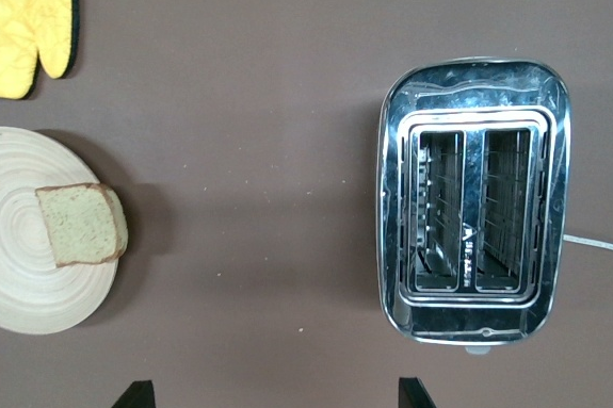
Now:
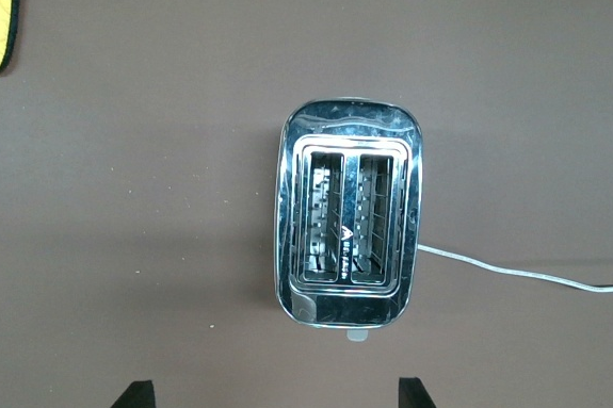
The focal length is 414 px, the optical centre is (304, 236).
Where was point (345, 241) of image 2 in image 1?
[467, 241]
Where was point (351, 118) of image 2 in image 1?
[472, 85]
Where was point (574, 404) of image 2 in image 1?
out of view
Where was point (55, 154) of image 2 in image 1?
[128, 155]
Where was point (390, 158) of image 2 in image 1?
[524, 131]
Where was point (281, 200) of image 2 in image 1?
[385, 195]
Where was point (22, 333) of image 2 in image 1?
[113, 339]
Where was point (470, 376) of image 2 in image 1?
[611, 385]
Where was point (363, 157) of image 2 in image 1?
[488, 133]
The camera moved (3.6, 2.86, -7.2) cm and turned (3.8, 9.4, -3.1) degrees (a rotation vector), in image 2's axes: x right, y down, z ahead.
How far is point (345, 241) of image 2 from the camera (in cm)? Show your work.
Match in image 1: (467, 241)
Lens distortion: small
Corrected for the turn = (467, 241) rotated by (-3.8, -9.4, 3.1) degrees = (392, 274)
Parallax in x = 392 - 345 = 47 px
Pixels from centre = 392 - 304 = 88 px
Depth = (focal length × move right - pixels from centre × move ahead) / parallax = (414 × 3.6 - 88 × (-7.2)) / 47 = (1490.4 - (-633.6)) / 47 = 2124 / 47 = 45.2 cm
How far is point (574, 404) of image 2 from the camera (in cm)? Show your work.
Match in image 1: out of view, so can't triangulate
Depth by eye ≈ 65.7 cm
